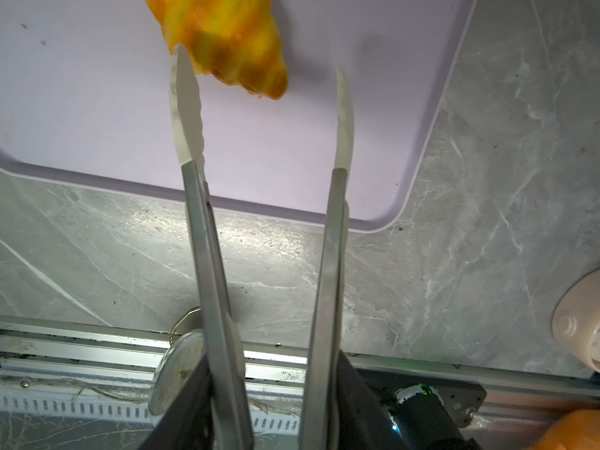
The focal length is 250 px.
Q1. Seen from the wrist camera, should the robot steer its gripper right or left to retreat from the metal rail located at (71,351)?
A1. right

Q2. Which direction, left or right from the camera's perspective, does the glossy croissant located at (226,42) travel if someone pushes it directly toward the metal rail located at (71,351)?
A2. left

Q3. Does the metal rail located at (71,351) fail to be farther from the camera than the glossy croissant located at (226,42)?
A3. no

